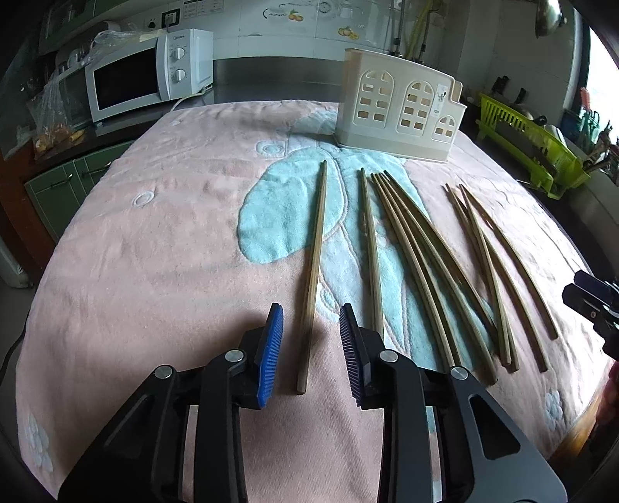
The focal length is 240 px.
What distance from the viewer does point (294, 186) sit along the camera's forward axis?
0.746ft

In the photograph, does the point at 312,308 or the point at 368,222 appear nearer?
the point at 312,308

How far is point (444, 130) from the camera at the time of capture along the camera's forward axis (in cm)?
28.7

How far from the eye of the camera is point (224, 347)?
0.389 ft

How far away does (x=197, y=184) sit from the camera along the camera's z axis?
0.713 ft

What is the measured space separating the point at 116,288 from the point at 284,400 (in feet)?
0.456

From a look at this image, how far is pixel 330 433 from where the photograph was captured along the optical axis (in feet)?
0.306

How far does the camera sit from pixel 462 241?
20.4 cm

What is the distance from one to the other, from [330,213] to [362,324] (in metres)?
0.104

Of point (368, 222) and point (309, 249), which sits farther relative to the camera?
point (368, 222)

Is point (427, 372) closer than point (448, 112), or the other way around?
point (427, 372)

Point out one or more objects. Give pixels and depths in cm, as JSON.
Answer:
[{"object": "cream utensil holder", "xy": [398, 104], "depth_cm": 25.7}, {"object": "pink towel", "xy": [154, 271], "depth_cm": 14.4}]

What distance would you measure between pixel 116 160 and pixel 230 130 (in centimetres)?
19.4

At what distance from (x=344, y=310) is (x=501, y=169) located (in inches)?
21.90

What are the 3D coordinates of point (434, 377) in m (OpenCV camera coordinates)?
(0.043, 0.045, 0.068)

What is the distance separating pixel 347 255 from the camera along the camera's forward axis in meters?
0.176

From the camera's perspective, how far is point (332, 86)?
2.649ft

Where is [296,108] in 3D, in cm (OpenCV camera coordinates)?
(-3.2, -29.7, 43.8)
